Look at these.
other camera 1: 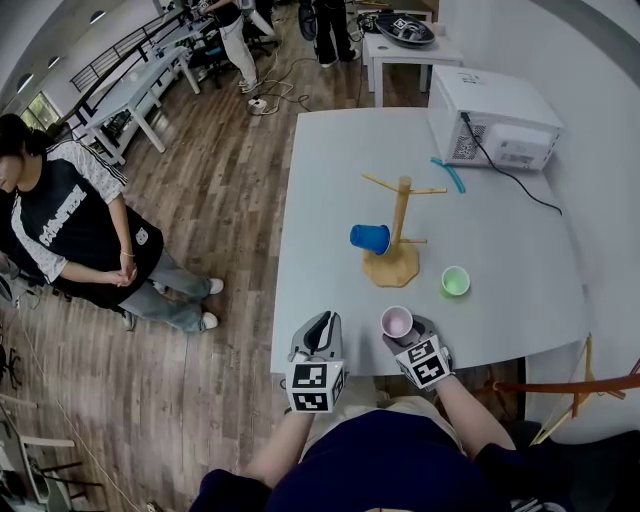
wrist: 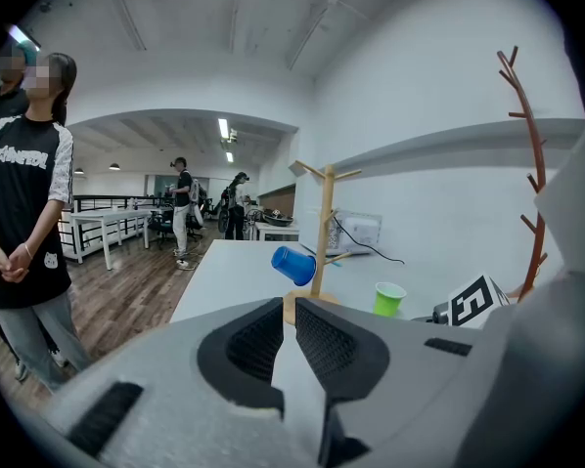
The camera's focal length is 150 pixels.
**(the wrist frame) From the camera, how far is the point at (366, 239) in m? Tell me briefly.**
Around 0.78 m.

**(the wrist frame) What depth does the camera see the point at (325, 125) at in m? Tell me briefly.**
Roughly 1.51 m.

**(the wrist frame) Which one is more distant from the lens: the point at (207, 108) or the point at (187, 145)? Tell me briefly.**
Probably the point at (187, 145).

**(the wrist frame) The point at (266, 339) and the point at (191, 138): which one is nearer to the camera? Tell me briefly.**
Closer: the point at (266, 339)

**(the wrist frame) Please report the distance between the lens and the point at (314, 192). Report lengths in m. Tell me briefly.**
Depth: 1.93 m.

